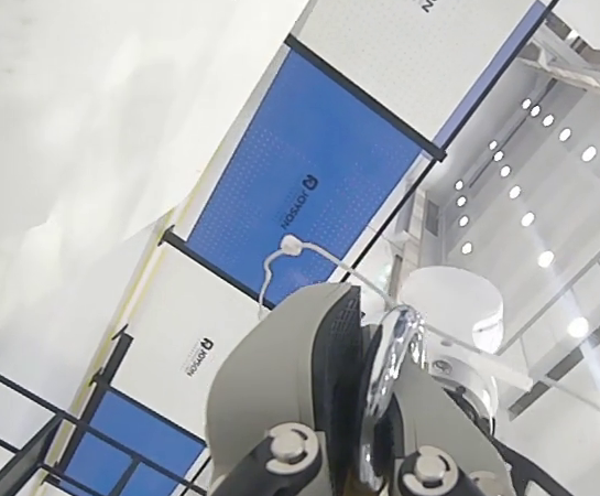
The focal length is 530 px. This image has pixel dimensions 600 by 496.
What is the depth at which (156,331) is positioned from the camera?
175.22 inches

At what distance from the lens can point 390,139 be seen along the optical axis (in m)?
3.353

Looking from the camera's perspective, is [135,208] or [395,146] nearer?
[135,208]

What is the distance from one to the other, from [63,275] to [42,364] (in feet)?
10.278

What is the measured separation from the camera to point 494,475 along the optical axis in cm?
9.2

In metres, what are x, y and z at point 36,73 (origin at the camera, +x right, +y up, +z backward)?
(-0.111, 0.073, -0.252)

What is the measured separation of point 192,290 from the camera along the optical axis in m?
4.221

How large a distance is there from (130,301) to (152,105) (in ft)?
13.457

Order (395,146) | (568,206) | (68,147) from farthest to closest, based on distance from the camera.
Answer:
(568,206) → (395,146) → (68,147)

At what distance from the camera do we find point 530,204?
22.429 ft

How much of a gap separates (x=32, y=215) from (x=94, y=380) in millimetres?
4611

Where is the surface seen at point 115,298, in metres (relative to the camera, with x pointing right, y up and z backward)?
(-1.298, -0.360, -3.886)

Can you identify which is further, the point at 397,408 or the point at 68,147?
the point at 68,147

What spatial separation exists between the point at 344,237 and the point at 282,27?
308.4 centimetres

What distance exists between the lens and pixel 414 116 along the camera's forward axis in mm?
3267

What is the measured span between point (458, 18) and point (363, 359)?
3.303 m

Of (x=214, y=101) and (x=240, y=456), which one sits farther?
(x=214, y=101)

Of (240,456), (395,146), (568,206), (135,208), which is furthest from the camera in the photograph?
(568,206)

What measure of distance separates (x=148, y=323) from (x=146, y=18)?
14.257 feet

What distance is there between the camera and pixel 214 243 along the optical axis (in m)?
3.949

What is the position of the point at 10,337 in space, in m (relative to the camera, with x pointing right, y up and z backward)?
(-1.352, -0.422, -2.582)

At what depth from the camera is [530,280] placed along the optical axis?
20.765ft

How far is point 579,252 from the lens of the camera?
5909mm
